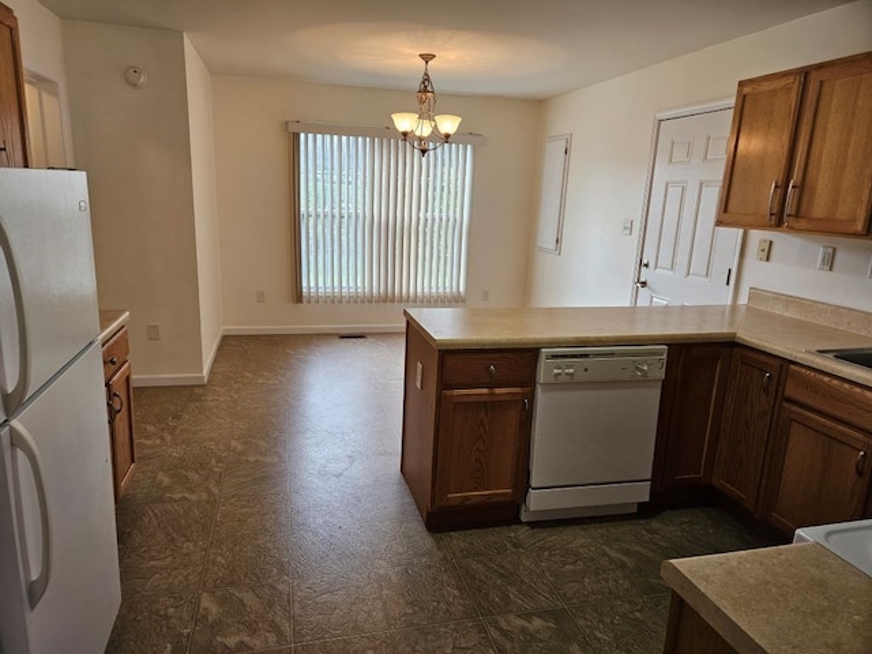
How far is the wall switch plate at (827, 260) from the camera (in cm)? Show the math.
Edge pixels: (828, 246), (824, 271)
Actual size: about 13.3 cm
Size in pixels = sqrt((828 - 824)^2 + (271 - 246)^2) = 25 px
Focal length: about 560 px
Distance = focal length * actual size / size in pixels = 560 * 13.3 / 25 = 297.9 cm
